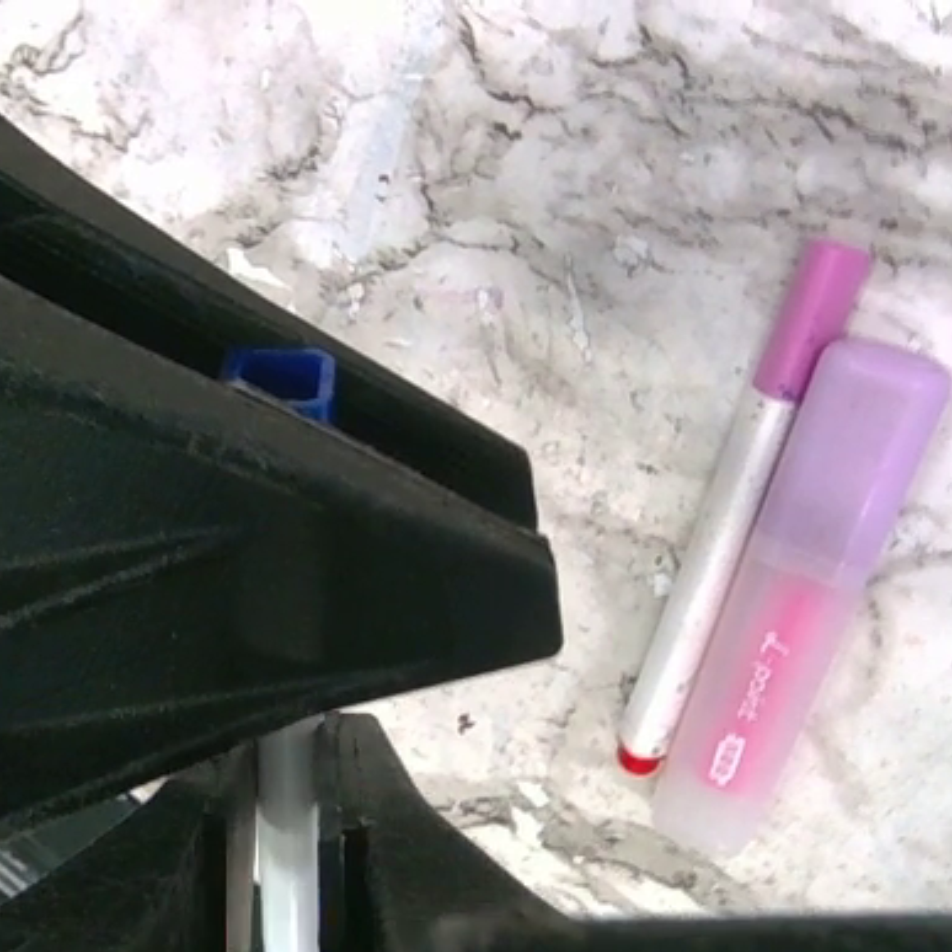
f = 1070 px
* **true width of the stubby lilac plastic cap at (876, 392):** 0.023 m
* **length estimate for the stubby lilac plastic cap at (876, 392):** 0.043 m
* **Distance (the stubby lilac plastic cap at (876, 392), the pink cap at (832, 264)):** 0.027 m
